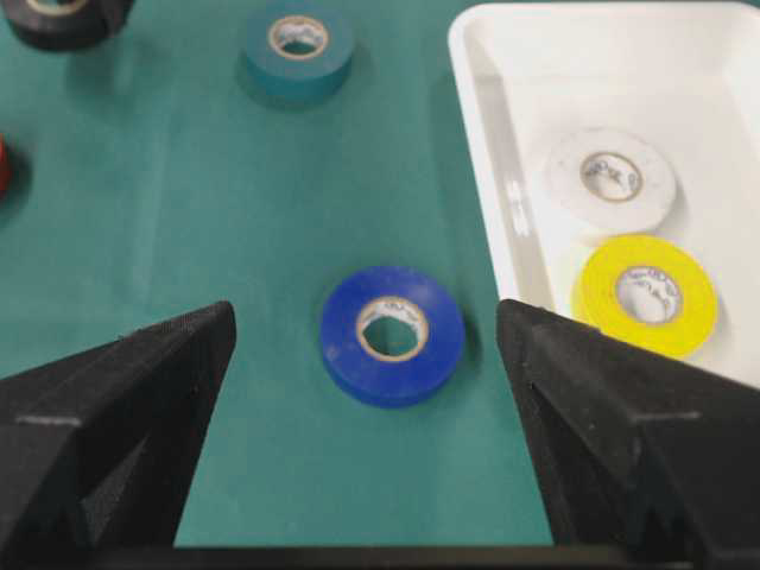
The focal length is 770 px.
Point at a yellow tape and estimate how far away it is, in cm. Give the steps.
Pixel: (645, 267)
Opposite edges: (584, 268), (716, 319)
Span in pixels = sqrt((716 - 584)^2 + (319 - 268)^2) = 142 px
Physical span: about 7.3 cm
Depth = focal length * physical span / span in pixels = 770 * 7.3 / 142 = 39.6 cm
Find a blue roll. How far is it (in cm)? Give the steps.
Pixel: (384, 380)
Opposite edges: (321, 337), (463, 337)
Span in pixels = 463 - 321 = 142 px
Physical span: about 7.2 cm
Depth = focal length * physical span / span in pixels = 770 * 7.2 / 142 = 39.0 cm
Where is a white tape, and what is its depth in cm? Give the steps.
Pixel: (610, 181)
Opposite edges: (548, 194), (671, 170)
Span in pixels = sqrt((671 - 548)^2 + (194 - 170)^2) = 125 px
Physical span: about 7.6 cm
Depth = focal length * physical span / span in pixels = 770 * 7.6 / 125 = 46.8 cm
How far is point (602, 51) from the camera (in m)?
0.496
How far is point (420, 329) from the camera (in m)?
0.397
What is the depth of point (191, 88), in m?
0.475
